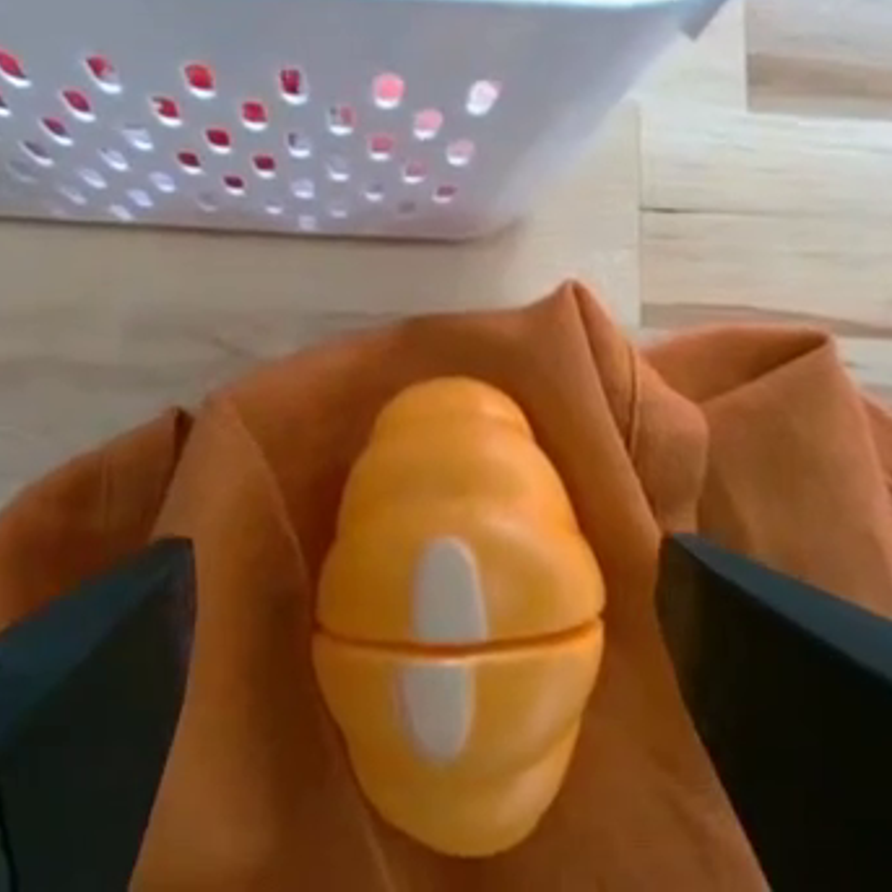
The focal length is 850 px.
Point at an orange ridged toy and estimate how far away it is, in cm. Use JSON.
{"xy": [459, 617], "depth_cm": 11.3}
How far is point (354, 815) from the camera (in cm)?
13.3
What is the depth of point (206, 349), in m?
0.16
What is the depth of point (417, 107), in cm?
10.1
